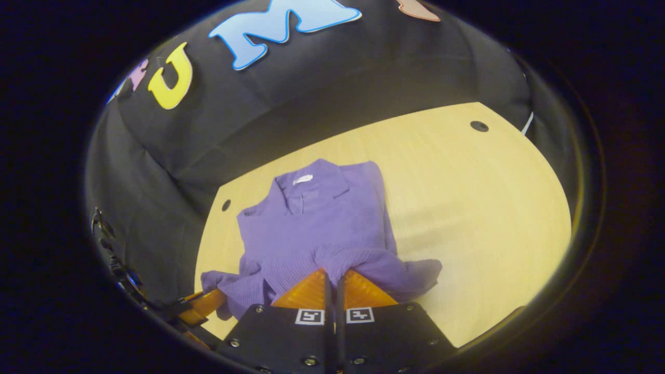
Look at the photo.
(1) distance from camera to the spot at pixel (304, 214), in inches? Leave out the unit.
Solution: 13.8
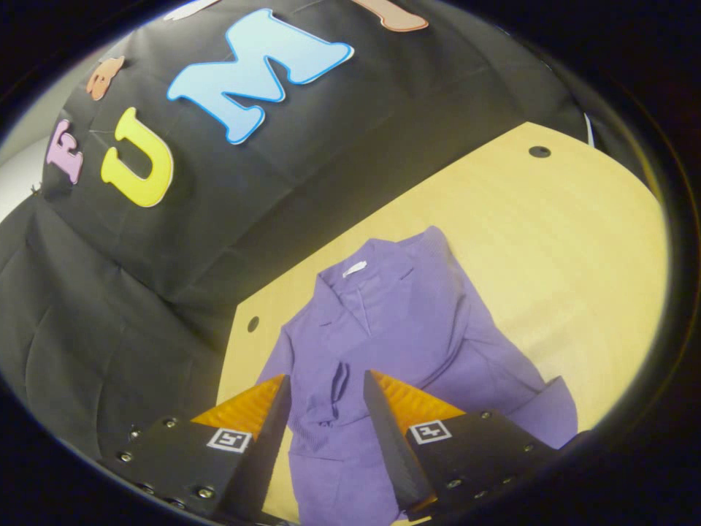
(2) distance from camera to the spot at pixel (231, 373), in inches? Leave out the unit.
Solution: 19.5
